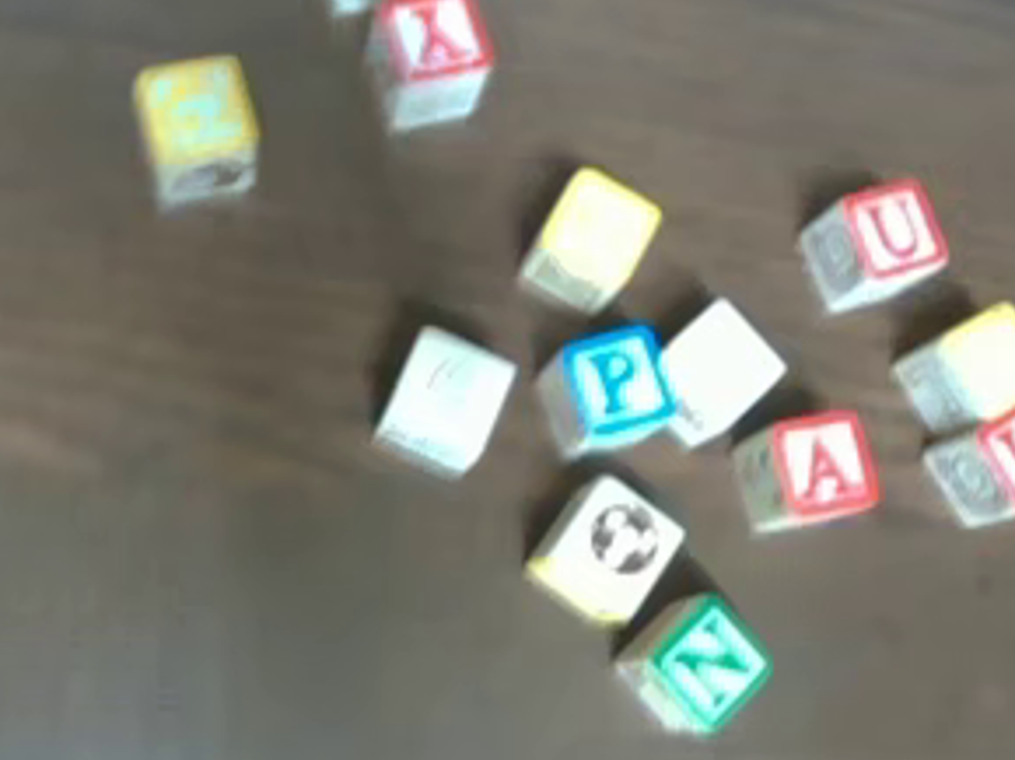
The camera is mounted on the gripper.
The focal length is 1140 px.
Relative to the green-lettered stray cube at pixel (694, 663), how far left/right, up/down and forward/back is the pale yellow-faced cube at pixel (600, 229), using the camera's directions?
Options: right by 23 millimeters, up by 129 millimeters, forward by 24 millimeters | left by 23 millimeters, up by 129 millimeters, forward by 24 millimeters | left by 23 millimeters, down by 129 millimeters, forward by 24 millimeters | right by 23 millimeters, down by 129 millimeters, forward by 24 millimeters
left by 23 millimeters, up by 129 millimeters, forward by 24 millimeters
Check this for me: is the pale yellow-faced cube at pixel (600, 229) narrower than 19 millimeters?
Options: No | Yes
No
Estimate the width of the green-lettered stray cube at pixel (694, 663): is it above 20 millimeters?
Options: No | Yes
Yes
